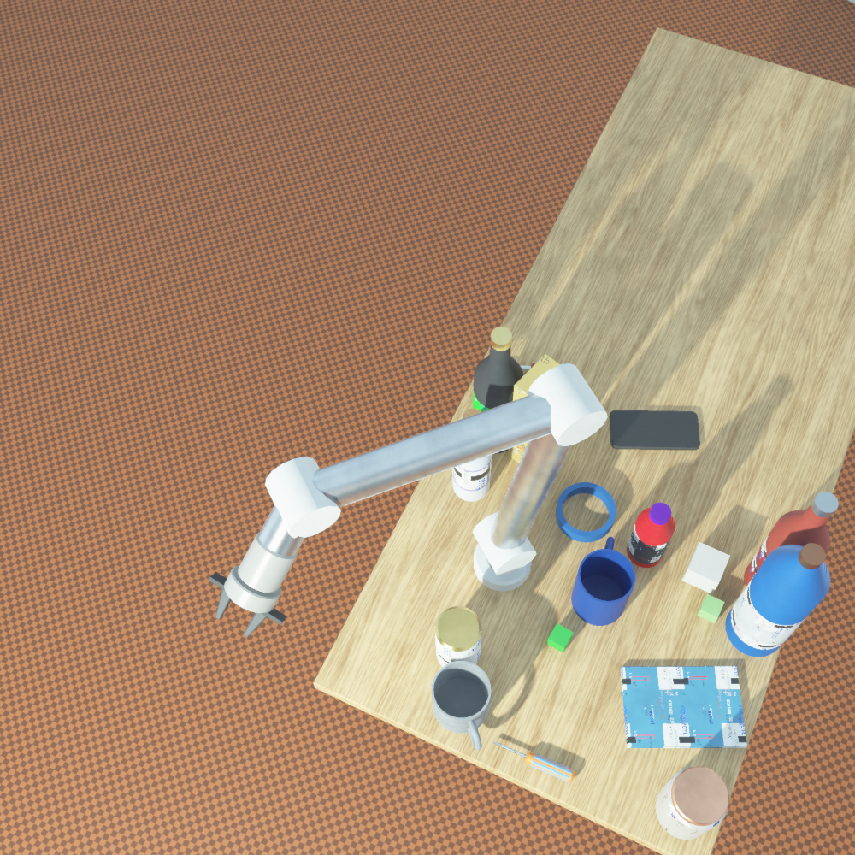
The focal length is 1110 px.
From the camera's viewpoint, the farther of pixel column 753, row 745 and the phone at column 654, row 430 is pixel column 753, row 745.
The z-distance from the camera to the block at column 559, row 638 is 1.64 m.
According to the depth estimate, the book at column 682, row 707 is 1.61 m from the camera.
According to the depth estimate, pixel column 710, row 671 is 1.63 m from the camera.
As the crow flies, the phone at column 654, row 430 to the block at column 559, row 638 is 0.40 m.
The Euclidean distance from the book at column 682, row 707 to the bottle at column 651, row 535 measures 0.25 m.
